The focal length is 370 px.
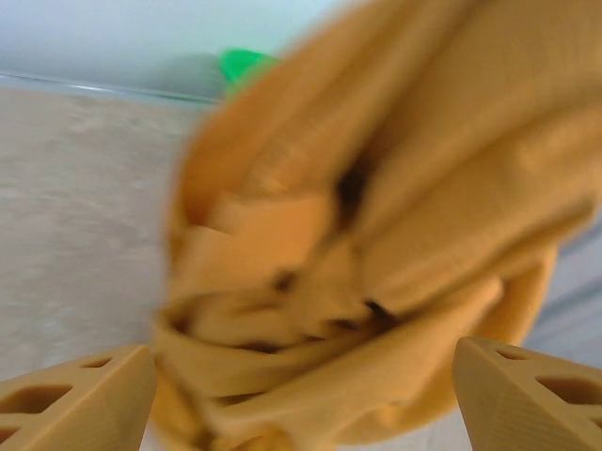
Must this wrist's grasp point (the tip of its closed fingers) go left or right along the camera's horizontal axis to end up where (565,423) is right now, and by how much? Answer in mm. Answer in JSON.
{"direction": "right", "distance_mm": 41}

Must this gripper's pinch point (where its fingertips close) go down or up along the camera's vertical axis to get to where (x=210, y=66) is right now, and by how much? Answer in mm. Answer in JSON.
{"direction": "up", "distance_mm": 308}

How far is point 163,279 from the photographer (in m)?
0.37

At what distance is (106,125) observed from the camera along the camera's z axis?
459 millimetres

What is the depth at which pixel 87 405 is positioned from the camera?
6.7 cm

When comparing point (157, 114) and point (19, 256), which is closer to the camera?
point (19, 256)

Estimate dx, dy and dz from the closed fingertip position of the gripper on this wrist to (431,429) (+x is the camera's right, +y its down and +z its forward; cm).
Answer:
(15.2, 20.2, 32.1)

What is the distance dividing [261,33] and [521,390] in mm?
680

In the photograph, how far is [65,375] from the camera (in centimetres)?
7.4

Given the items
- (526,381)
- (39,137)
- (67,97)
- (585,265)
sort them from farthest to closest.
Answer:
(585,265)
(67,97)
(39,137)
(526,381)

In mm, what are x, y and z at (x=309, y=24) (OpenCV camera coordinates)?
(23, -364, 668)

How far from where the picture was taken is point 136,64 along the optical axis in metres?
0.57

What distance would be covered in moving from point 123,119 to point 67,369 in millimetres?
473

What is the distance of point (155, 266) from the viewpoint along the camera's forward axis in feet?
1.22

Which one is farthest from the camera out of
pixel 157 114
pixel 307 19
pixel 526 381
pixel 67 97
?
pixel 307 19

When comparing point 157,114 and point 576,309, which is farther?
point 576,309

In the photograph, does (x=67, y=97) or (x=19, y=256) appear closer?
(x=19, y=256)

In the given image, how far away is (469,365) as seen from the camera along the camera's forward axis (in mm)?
85

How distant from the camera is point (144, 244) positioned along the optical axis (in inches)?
14.99

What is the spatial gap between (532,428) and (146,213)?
0.40 metres

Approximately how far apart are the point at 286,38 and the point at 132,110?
0.32 metres

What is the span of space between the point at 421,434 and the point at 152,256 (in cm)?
35.3

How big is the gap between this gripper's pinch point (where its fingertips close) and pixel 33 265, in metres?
0.32

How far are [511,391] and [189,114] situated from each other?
56.9 centimetres

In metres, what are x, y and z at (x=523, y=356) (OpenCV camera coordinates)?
(0.049, 0.029, 0.078)

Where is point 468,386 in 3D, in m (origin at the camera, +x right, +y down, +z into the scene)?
(0.041, 0.039, 0.087)

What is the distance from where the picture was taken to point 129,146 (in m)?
0.46
